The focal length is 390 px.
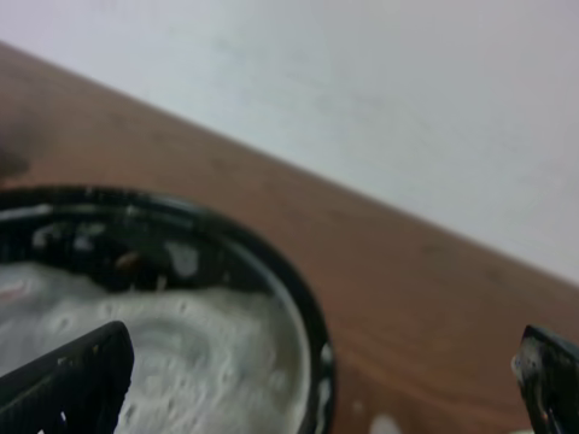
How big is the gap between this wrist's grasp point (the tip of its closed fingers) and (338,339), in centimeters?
26.4

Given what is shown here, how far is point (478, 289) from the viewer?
18.57 inches

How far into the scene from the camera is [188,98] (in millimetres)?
688

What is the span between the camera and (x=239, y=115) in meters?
0.661

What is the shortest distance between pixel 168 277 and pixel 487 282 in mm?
392

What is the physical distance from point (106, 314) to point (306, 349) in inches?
6.12

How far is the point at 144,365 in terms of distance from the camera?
0.909ft

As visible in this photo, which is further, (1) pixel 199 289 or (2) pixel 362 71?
(2) pixel 362 71

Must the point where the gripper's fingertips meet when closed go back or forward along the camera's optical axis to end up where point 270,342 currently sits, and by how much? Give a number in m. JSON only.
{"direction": "forward", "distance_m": 0.223}

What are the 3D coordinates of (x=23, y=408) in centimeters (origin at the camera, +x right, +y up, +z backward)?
(-4.3, -3.1, -6.6)

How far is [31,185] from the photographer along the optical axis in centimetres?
42.9

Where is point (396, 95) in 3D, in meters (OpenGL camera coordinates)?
(0.156, 0.176, -0.557)

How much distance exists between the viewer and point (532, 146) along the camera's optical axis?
1.702 ft

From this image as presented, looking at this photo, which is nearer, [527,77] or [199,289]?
[199,289]

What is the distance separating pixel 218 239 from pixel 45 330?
0.166 metres

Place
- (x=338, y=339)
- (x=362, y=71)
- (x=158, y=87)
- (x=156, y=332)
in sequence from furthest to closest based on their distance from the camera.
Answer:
(x=158, y=87) → (x=362, y=71) → (x=338, y=339) → (x=156, y=332)

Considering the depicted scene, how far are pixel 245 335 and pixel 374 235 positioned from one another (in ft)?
0.866

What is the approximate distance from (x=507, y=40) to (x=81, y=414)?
0.583 meters

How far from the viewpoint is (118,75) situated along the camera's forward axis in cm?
73.0

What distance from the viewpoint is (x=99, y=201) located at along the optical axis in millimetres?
405

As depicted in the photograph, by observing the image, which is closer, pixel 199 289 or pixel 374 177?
pixel 199 289

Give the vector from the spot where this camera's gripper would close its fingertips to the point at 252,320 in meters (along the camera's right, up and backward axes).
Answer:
(-0.038, -0.053, -0.240)

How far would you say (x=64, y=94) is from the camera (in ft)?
2.191

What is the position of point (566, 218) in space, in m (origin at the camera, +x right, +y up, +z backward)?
(0.401, -0.003, -0.534)

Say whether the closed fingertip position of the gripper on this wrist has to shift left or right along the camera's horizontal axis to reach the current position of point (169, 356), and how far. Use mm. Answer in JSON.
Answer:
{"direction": "left", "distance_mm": 93}

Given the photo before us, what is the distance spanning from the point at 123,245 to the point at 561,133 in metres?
0.553

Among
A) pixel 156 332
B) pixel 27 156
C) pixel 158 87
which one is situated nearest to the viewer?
pixel 156 332
